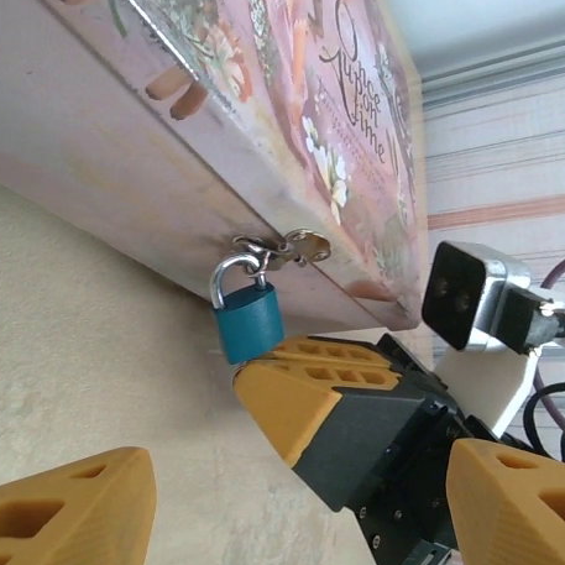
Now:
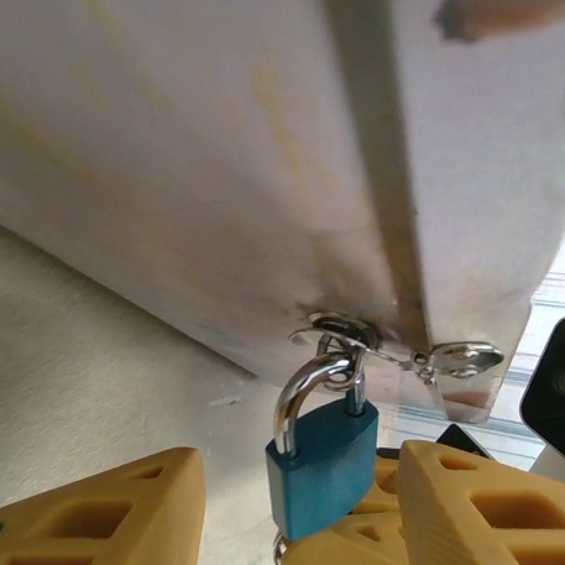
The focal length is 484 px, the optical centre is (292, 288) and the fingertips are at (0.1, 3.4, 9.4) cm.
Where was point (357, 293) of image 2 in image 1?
[238, 217]
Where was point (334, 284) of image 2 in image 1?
[225, 215]
